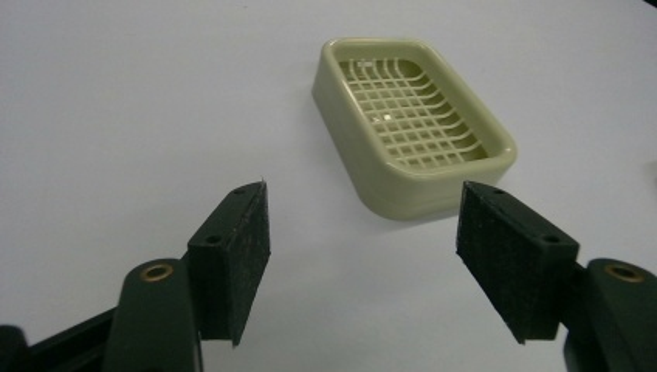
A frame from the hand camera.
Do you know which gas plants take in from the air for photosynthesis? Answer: Carbon dioxide
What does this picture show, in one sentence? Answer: It shows a light green, soap-dish-like container with a grid inside, on a white surface beyond two dark gripper jaws.
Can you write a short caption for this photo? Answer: A pale green dish with a slatted grid inside sits on a white surface in front of an open gripper.
Please tell me whether the surface at (x=394, y=285) or the soap dish near (x=411, y=129) is farther from the camera. Answer: The soap dish near (x=411, y=129)
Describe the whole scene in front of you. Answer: A pale yellow-green rectangular container with rounded corners and a grid insert rests on a plain white surface. My two black gripper fingers are open at the lower left and lower right, with the container just beyond them. The rest of the surface in view is mostly empty.
